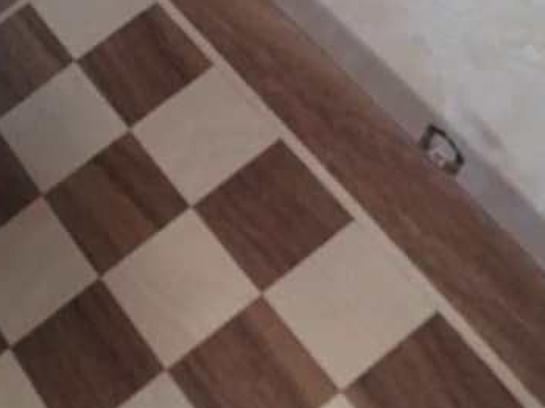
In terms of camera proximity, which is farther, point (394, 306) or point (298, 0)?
point (298, 0)

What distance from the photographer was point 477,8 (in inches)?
9.55

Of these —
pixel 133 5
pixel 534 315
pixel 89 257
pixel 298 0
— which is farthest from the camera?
pixel 298 0

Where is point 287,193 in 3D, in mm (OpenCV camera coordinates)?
(4, -3, 202)

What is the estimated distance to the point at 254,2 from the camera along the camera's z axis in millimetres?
227

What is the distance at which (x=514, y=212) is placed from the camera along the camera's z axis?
0.22 metres

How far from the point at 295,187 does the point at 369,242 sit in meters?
0.02

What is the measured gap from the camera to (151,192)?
0.683 ft

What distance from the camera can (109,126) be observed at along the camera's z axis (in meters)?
0.22

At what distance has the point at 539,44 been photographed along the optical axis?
23.4 cm

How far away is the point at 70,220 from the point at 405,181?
0.09 metres

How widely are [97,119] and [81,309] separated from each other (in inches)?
2.15

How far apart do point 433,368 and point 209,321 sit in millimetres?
55

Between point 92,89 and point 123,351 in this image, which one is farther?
point 92,89

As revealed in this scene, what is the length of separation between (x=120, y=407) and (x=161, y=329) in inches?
0.84

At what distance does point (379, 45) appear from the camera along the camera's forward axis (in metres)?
0.24

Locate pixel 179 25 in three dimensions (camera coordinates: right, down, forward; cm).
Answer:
(-2.7, -5.2, 22.7)

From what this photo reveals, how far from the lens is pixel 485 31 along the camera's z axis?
0.784ft

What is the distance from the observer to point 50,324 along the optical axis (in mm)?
198

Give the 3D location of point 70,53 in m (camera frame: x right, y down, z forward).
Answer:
(-0.060, -0.045, 0.230)

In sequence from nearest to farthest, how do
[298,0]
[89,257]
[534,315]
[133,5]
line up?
[534,315] < [89,257] < [133,5] < [298,0]

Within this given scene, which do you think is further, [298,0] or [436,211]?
[298,0]

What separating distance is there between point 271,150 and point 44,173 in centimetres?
6.4
